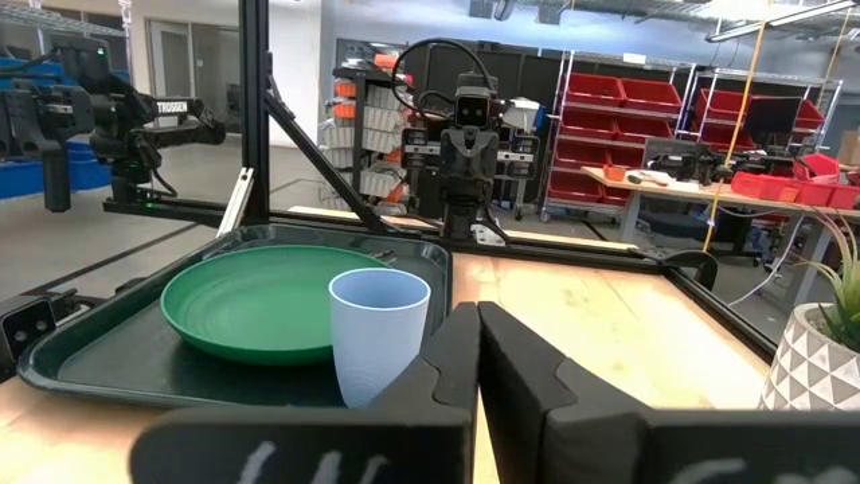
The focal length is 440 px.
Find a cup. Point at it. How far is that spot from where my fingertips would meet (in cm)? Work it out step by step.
Where the fingertips would meet: at (473, 317), depth: about 10.9 cm
Cup: at (379, 334), depth: about 31.3 cm
Forward = object depth - fingertip depth = 31.3 - 10.9 = 20.4 cm
Right of the fingertips: about -4.8 cm
Down from the fingertips: about 4.7 cm
Total distance = sqrt(forward^2 + right^2 + down^2) = sqrt(20.4^2 + (-4.8)^2 + 4.7^2) = 21.5 cm
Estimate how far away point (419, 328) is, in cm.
33.1
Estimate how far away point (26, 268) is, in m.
2.568
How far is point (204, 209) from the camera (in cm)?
81.0
